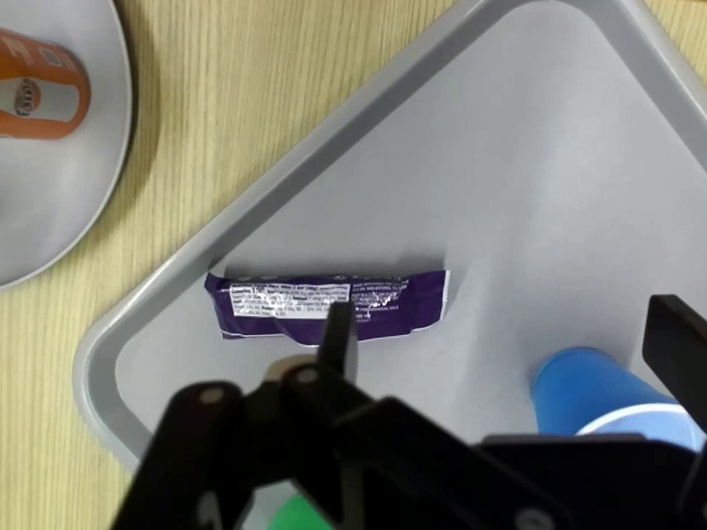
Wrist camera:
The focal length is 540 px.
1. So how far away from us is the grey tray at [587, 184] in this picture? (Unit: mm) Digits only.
309
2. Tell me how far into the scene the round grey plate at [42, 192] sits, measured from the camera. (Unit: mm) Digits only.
347
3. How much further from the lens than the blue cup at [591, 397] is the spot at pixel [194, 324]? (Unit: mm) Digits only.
101
